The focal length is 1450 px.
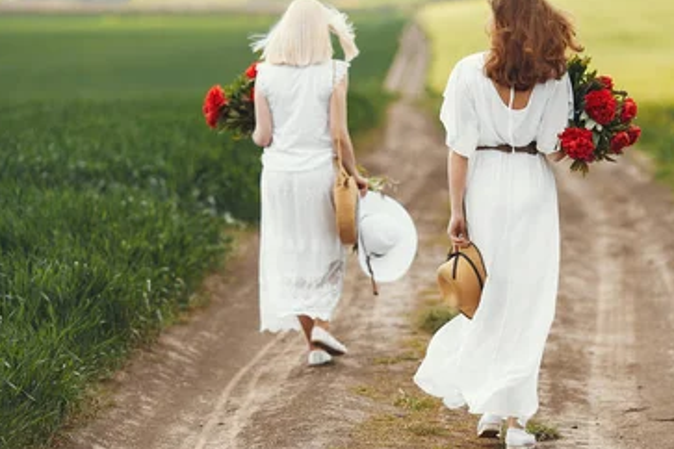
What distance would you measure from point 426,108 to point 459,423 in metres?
26.1

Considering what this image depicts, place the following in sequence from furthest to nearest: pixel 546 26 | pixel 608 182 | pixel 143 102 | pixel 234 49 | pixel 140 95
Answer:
pixel 234 49
pixel 140 95
pixel 143 102
pixel 608 182
pixel 546 26

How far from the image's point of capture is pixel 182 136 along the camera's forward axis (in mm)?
18850

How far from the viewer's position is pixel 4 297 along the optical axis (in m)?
9.27

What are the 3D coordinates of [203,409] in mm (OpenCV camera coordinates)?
(-839, 1160, 9118)

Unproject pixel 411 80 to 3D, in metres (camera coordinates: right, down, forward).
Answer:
(2.53, -4.90, 49.30)

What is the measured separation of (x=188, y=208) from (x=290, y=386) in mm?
6188

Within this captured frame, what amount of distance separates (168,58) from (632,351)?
172ft

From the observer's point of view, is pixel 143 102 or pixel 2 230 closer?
pixel 2 230

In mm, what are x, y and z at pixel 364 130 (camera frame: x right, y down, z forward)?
(544, -1827, 28251)

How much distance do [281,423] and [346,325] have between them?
3017 millimetres

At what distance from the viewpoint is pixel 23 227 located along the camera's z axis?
37.2 feet

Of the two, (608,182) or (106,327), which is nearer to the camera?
(106,327)

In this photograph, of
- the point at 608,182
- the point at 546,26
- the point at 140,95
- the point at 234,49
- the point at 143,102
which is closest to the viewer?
the point at 546,26

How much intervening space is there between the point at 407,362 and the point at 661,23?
161ft

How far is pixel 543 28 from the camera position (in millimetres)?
7452

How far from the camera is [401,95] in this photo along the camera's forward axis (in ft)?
128

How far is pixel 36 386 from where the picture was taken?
792cm

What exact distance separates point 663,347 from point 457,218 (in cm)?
337

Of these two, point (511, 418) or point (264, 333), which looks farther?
point (264, 333)

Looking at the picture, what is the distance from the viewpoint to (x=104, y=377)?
9.32 meters

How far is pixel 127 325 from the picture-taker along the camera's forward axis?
1023cm

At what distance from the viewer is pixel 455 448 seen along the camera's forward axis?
7.92 meters
